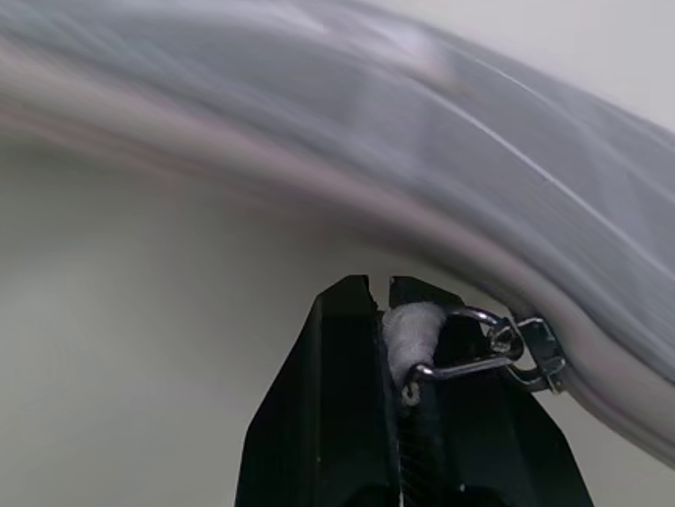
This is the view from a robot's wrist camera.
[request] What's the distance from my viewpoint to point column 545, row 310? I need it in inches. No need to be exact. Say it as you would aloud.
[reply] Three inches.
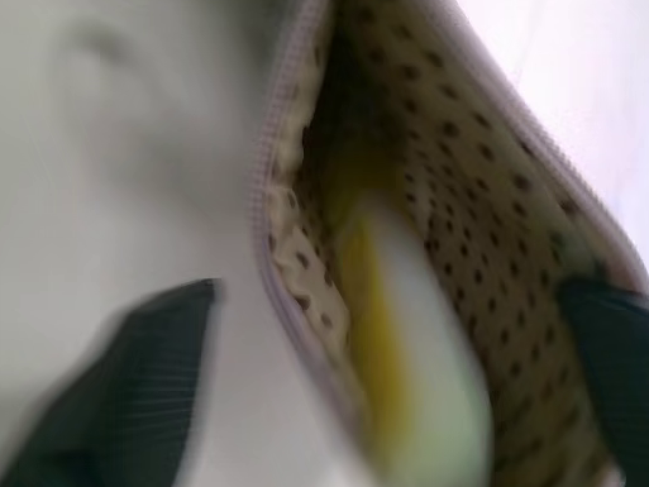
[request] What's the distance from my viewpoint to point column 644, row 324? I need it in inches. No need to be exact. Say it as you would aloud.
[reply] Three inches.
